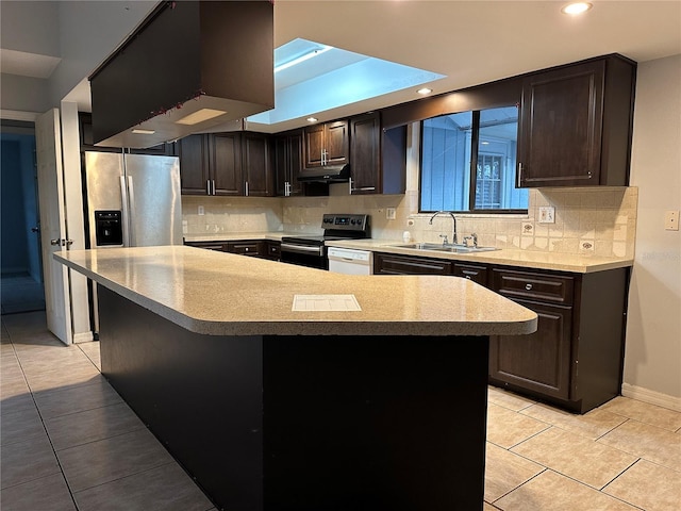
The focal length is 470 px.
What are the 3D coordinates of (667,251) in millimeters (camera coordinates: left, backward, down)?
(-2015, -2881, -23)

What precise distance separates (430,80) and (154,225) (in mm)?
2872

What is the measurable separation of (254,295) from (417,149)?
3156mm

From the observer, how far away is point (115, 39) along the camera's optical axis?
2.51m

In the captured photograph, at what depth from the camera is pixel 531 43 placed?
2590 mm

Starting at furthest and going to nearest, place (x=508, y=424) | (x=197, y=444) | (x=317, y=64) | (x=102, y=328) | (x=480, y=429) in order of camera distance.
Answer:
(x=317, y=64)
(x=102, y=328)
(x=508, y=424)
(x=197, y=444)
(x=480, y=429)

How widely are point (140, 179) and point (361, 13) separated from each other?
3.01m

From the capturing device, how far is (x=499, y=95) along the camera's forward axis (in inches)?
133

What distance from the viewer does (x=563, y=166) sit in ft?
9.80

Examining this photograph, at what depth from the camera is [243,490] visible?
1653 millimetres

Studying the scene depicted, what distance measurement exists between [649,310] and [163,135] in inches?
124

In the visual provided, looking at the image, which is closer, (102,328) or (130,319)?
(130,319)

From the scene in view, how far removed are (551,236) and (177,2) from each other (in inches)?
110

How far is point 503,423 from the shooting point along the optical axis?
2709 mm

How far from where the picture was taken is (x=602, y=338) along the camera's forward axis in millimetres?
2943

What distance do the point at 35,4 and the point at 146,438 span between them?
134 inches

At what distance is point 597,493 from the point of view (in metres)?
2.03

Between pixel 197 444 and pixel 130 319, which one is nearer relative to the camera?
pixel 197 444

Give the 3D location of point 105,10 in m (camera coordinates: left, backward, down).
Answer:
(1.34, -2.66, -1.40)

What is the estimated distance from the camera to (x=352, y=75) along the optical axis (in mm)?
4145

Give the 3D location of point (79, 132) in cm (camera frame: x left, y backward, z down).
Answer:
(234, -419, -110)

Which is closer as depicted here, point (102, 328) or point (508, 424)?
point (508, 424)

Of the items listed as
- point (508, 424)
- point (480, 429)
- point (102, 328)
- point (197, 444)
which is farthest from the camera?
point (102, 328)
